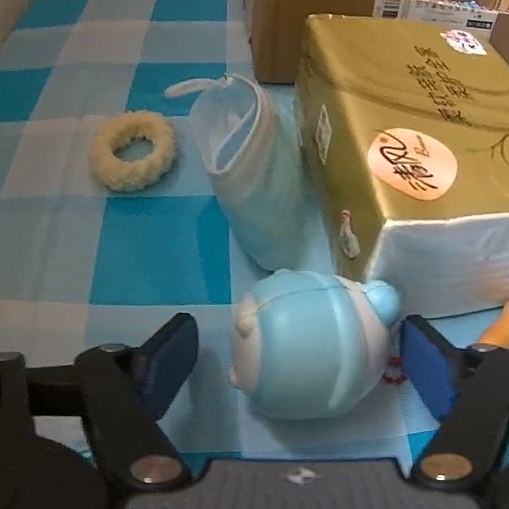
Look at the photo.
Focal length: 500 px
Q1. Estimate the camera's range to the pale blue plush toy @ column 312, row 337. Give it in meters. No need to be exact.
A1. 0.13 meters

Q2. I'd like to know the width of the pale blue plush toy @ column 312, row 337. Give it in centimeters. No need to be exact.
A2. 5 centimeters

